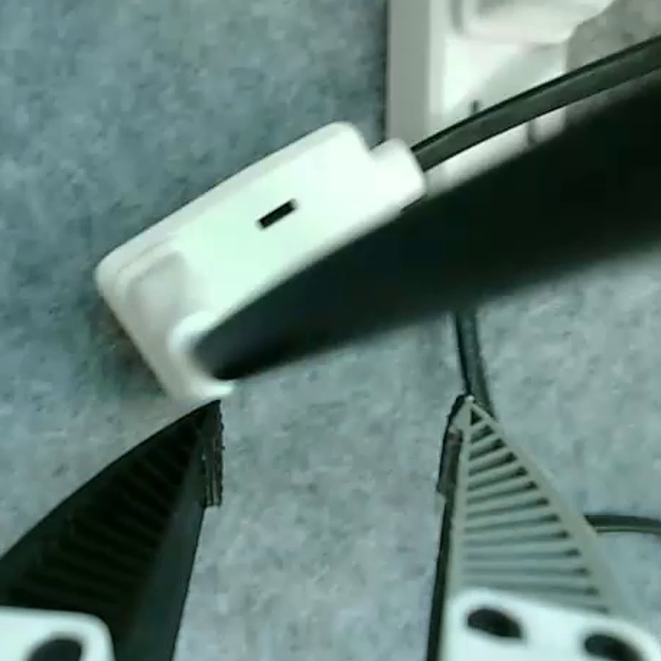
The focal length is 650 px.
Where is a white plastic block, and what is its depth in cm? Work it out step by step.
Position in the image: (325, 189)
Endpoints: (137, 344), (413, 160)
Apparent size = √((413 - 137)² + (344 - 160)²) = 332 px
Real size ≈ 5.7 cm
Distance = focal length × real size / apparent size = 650 × 5.7 / 332 = 11.2 cm
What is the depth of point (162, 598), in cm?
9.1
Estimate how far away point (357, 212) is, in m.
0.11
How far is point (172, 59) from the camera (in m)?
0.12
